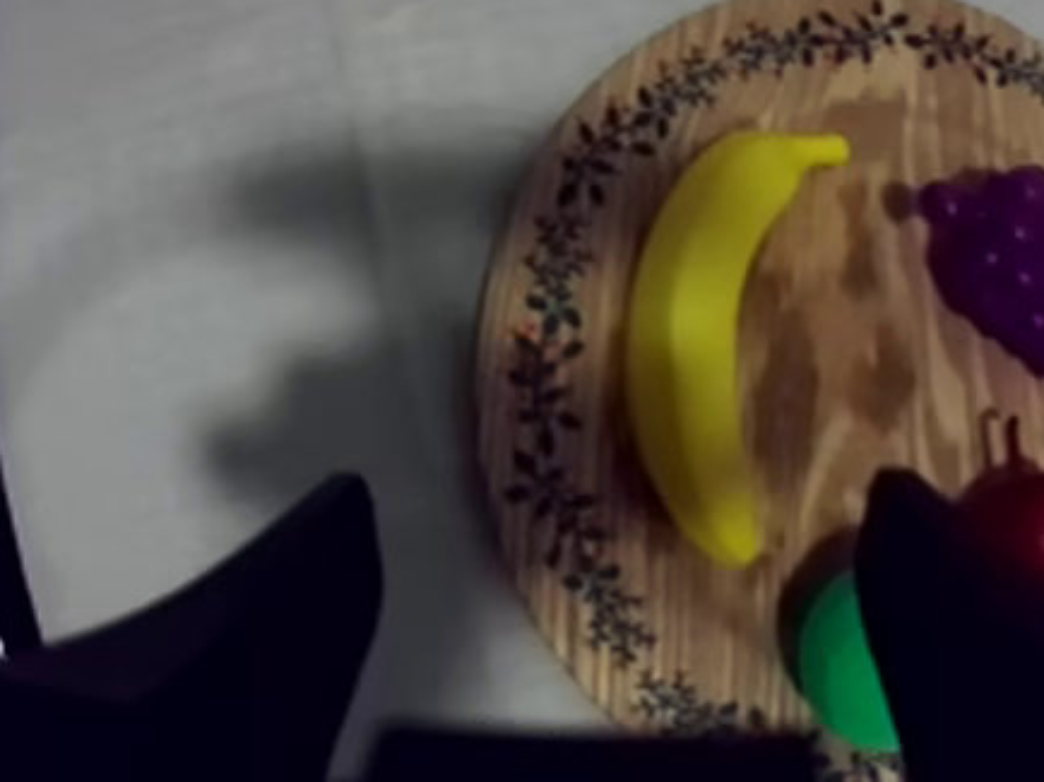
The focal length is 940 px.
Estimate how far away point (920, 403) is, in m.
0.324
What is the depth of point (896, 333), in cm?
32.4
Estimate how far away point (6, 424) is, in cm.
25.1
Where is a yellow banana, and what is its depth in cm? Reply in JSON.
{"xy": [701, 338], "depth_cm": 26.8}
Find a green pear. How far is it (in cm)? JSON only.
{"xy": [843, 660], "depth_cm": 26.5}
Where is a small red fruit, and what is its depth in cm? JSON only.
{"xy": [1033, 525], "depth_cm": 28.9}
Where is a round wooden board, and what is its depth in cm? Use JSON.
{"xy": [544, 338], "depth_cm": 28.7}
